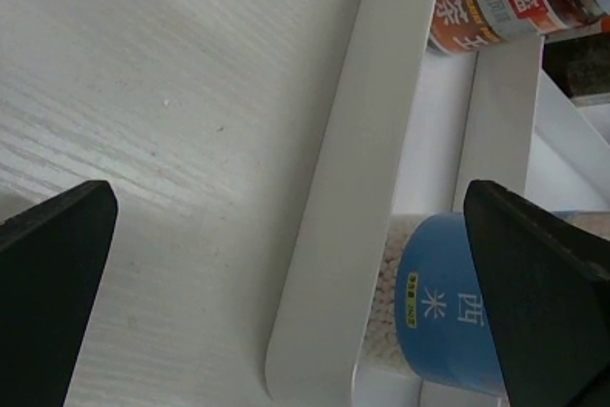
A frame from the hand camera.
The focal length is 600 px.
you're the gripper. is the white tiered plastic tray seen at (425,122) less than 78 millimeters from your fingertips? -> no
